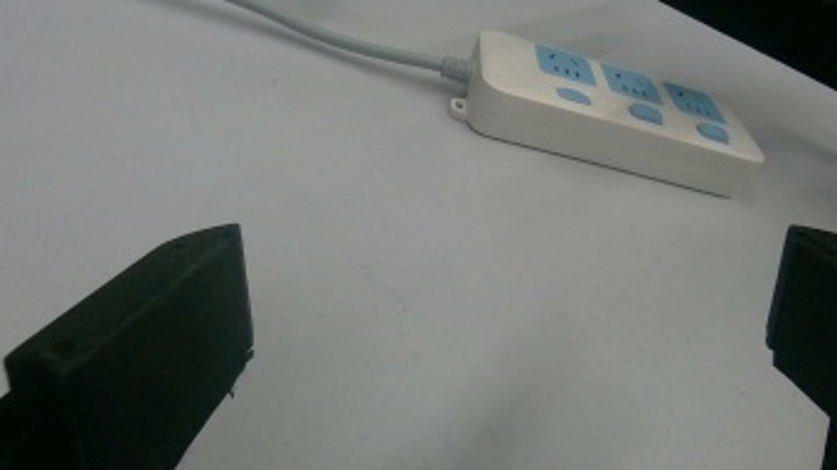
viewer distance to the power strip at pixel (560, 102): 10.7 inches
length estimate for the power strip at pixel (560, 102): 6.5 inches
